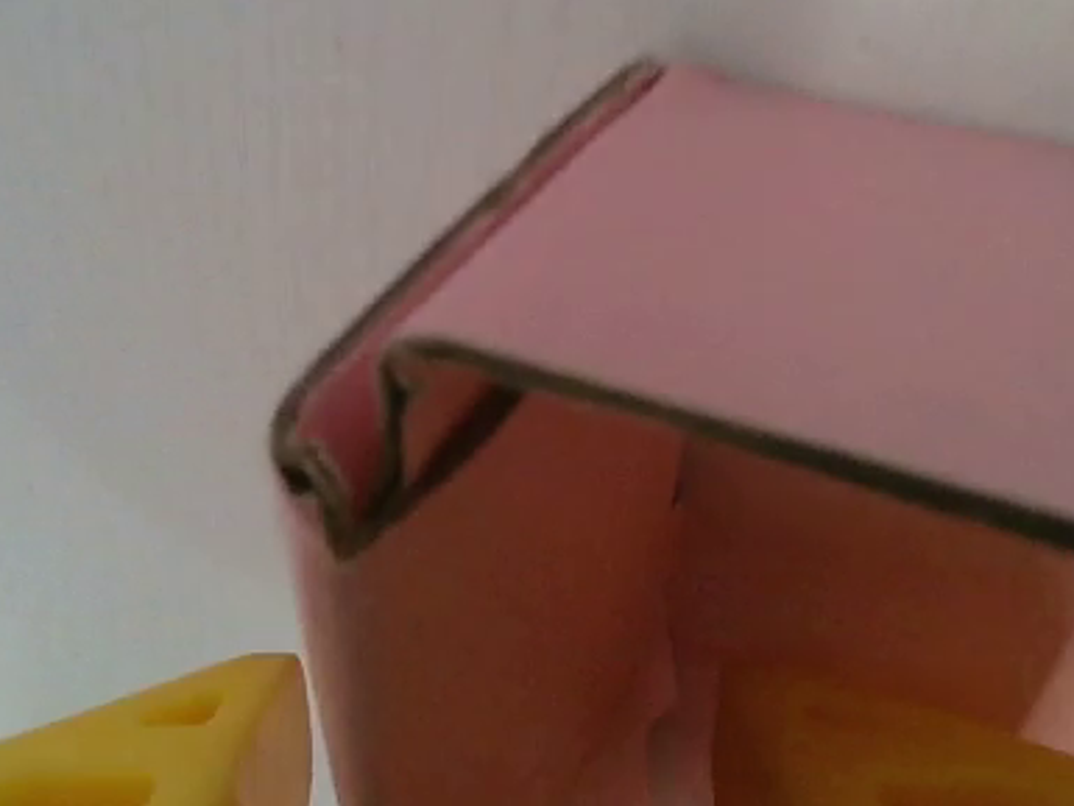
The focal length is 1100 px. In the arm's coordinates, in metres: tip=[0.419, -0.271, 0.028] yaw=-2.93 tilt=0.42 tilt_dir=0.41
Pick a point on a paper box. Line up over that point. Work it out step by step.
Paper box: pixel (938, 291)
Spot straight below the gripper: (531, 709)
Offset right in the picture ≈ 0.024 m
Offset up in the picture ≈ 0.051 m
Picture right, in the arm's axes = (cos(yaw), sin(yaw)) = (cos(-2.93), sin(-2.93)) = (-0.978, -0.210)
Picture up, in the arm's axes = (-sin(yaw), cos(yaw)) = (0.210, -0.978)
Move = offset right · picture right + offset up · picture up = 0.024 · (-0.978, -0.210) + 0.051 · (0.210, -0.978) = (-0.013, -0.055) m
Target = tip + move = (0.419, -0.271) + (-0.013, -0.055) = (0.406, -0.326) m
Length of the move = √((-0.013)² + (-0.055)²) = 0.057 m
Lined up already (within 0.02 m)? 0.057 ≥ 0.02, so no
